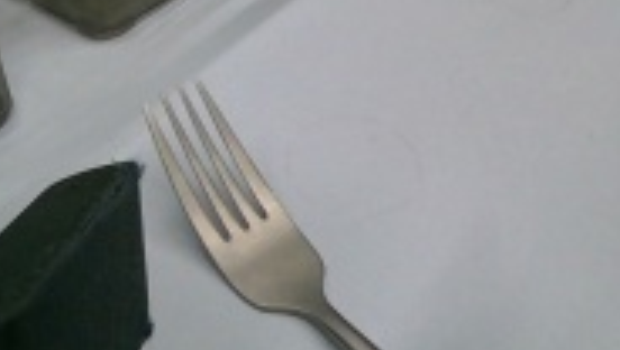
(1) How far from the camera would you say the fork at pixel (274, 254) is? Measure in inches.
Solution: 7.4 inches
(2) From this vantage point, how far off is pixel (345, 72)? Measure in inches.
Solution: 9.4 inches
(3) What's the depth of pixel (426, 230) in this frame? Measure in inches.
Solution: 7.8 inches
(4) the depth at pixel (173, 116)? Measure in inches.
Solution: 8.4 inches
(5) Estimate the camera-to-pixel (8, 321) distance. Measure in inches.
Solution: 2.6 inches
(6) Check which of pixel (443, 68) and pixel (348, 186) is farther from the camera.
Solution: pixel (443, 68)
